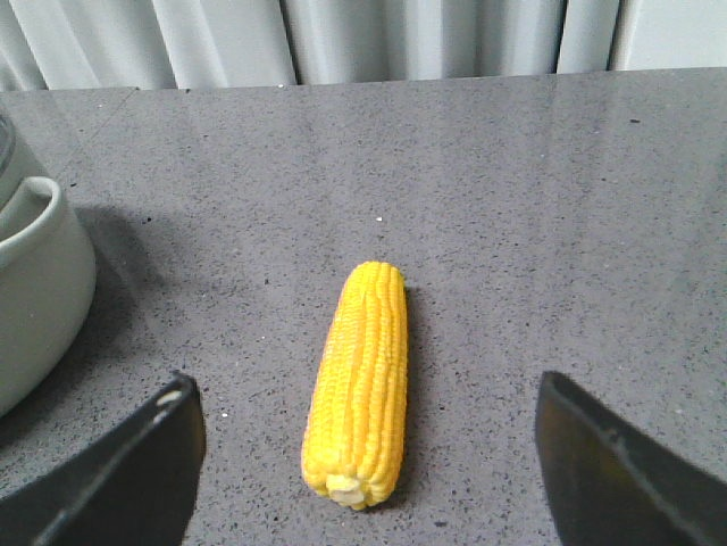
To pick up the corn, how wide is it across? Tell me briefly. Maybe 49 millimeters.
